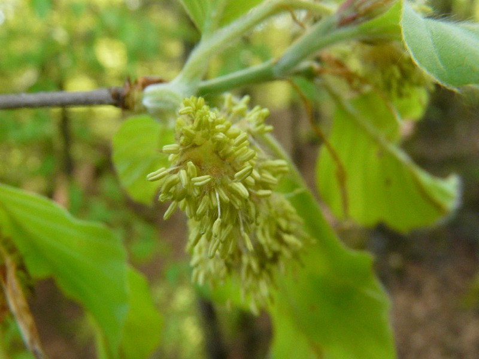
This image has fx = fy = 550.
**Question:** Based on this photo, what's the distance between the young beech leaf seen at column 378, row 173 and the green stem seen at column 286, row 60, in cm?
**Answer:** 3 centimeters

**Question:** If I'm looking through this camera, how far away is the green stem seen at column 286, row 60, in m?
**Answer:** 0.05 meters

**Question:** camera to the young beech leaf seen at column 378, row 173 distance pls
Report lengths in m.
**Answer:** 0.08 meters

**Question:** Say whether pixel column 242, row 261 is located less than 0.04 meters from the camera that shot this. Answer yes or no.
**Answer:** No

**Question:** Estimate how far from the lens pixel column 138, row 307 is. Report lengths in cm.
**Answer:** 7 centimeters

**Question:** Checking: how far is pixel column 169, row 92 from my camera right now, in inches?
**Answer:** 2 inches

